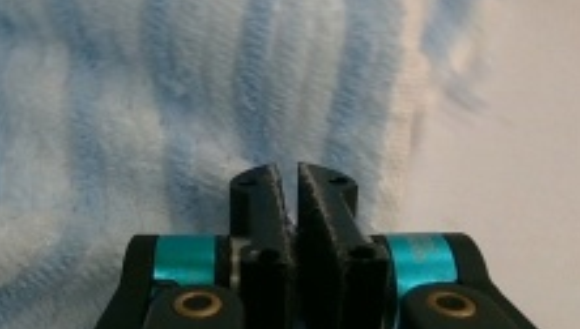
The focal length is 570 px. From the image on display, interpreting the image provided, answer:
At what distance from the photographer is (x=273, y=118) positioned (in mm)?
100

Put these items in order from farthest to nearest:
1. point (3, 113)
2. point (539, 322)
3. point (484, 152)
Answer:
point (484, 152) → point (539, 322) → point (3, 113)

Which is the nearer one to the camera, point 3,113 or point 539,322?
point 3,113

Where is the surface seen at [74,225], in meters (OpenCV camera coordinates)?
(-0.033, 0.009, 0.083)

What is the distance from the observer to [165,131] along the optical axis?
0.095 m

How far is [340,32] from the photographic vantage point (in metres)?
0.105

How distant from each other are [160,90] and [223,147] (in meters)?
0.015

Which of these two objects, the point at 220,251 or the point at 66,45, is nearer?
the point at 220,251

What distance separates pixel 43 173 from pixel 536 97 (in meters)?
0.131

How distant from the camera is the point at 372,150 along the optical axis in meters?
0.104

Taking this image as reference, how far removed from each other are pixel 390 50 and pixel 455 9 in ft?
0.249

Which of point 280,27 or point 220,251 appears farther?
point 280,27

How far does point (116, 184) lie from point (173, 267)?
2.3 centimetres

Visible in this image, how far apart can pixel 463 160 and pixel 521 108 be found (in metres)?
0.029

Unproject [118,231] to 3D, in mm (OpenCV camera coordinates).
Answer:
(-27, 10, 86)

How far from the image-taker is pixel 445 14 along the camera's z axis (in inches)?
6.72

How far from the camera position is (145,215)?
8.9 cm

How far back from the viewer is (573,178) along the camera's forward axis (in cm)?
14.9

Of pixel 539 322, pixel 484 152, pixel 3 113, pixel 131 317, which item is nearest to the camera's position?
pixel 131 317

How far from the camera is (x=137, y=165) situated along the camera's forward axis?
0.301 feet

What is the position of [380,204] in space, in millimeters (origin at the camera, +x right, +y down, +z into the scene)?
(16, 7, 104)

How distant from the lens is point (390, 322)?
3.03 inches

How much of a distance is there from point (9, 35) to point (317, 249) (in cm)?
6.5
